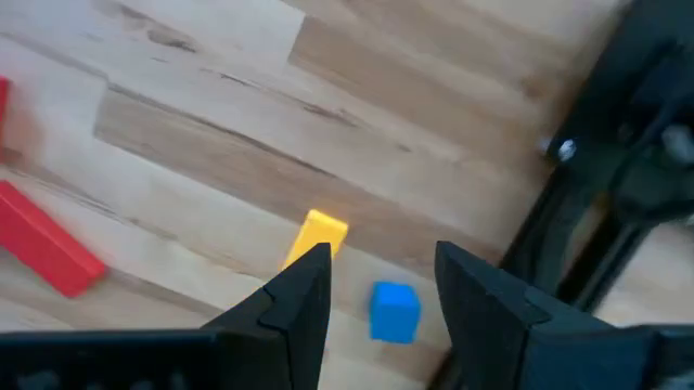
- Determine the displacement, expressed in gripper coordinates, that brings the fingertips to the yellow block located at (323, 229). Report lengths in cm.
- The hand-frame displacement from the fingertips to the yellow block located at (323, 229) is 3.2 cm to the left, 5.3 cm down and 12.9 cm forward.
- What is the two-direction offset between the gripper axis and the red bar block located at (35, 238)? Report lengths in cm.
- Shift 22.9 cm to the left and 5.5 cm down.
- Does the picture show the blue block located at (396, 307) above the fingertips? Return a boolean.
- False.
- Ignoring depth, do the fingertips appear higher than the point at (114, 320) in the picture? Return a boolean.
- True.
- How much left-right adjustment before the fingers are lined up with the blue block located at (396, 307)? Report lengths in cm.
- 1.9 cm to the right or so.
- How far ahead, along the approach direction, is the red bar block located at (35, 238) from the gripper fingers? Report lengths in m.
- That'd be 0.117 m.
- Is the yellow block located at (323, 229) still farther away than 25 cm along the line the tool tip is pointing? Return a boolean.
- False
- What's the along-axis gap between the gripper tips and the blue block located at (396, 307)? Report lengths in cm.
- About 10.4 cm along the axis.
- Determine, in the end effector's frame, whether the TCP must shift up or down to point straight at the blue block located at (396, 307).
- To aim directly at the blue block located at (396, 307), the end effector must shift, in its own frame, down.
